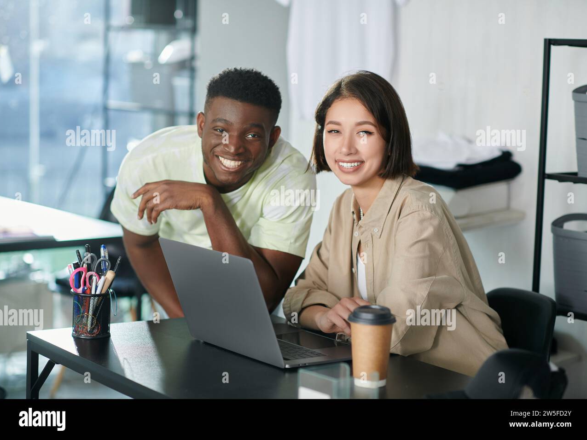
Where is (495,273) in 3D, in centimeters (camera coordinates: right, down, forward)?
(81, 21, 291)

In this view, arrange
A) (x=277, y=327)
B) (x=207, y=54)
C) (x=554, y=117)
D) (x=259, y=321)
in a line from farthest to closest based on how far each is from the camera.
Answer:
(x=207, y=54)
(x=554, y=117)
(x=277, y=327)
(x=259, y=321)

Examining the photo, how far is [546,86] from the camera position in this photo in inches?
91.7

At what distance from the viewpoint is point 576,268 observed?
2.25 meters

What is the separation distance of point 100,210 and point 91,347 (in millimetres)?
2968

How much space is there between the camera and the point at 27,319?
10.4 ft

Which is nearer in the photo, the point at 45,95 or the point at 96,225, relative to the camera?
the point at 96,225

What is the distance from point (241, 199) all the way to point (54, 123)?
2.58 m

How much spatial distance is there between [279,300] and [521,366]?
3.42 feet

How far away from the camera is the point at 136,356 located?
4.78ft

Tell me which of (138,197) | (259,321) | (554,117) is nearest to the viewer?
(259,321)

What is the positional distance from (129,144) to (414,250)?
3076 millimetres

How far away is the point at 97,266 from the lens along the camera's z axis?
1641 millimetres

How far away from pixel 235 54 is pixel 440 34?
112 centimetres

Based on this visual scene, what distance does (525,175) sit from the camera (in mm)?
2807

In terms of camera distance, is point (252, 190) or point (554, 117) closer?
point (252, 190)

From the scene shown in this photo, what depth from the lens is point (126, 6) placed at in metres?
4.23

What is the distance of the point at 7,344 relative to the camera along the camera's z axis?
306 centimetres

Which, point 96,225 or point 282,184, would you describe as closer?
point 282,184

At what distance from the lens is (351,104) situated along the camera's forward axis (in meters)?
1.71

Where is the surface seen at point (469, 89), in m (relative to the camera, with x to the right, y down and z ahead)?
(0.72, -0.53, 2.96)

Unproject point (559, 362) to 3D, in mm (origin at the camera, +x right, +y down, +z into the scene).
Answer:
(967, 520, 2642)

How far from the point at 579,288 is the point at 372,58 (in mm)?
1433
